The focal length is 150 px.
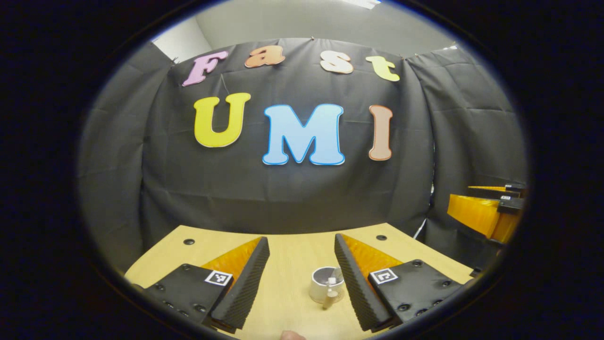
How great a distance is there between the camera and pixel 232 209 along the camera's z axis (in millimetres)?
659

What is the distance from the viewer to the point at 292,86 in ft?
2.010

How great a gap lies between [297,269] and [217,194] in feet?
1.708

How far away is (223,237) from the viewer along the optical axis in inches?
23.19

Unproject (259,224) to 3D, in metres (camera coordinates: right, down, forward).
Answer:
(-0.208, 0.267, 0.678)

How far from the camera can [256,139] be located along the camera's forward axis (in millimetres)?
641

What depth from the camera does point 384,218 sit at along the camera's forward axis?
0.730m

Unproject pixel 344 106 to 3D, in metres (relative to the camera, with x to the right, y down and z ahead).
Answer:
(0.204, -0.384, 0.646)

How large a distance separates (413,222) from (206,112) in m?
1.421

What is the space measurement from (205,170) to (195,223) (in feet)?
1.137

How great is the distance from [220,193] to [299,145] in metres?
0.456

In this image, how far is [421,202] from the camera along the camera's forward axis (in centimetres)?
73.7

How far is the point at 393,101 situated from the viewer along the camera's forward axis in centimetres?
65.3

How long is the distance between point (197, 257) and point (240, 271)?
0.568 metres

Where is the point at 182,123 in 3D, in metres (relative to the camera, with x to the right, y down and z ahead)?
(-0.649, -0.322, 0.578)

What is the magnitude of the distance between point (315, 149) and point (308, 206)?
29.5 cm

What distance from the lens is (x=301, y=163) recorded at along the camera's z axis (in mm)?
672

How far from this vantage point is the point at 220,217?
25.75 inches

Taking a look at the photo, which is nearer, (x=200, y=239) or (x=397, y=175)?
(x=200, y=239)
